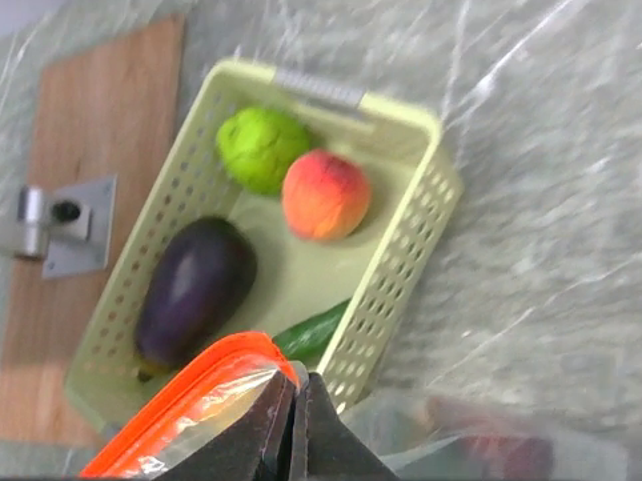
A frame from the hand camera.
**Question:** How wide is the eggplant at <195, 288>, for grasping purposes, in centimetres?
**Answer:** 6.9 centimetres

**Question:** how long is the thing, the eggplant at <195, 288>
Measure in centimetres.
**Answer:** 12.5 centimetres

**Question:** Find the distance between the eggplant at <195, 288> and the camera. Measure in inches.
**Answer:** 17.0 inches

